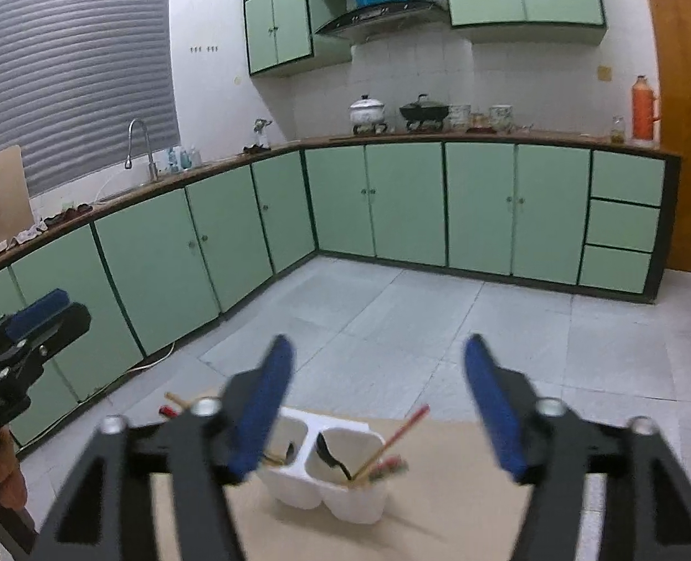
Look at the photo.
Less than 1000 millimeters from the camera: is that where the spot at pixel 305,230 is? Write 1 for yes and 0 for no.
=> 0
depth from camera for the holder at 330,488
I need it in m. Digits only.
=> 0.268
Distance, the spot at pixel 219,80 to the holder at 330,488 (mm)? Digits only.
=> 2445
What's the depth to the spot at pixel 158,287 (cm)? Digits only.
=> 141.3
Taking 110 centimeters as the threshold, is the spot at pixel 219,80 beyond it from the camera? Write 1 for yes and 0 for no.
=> 1
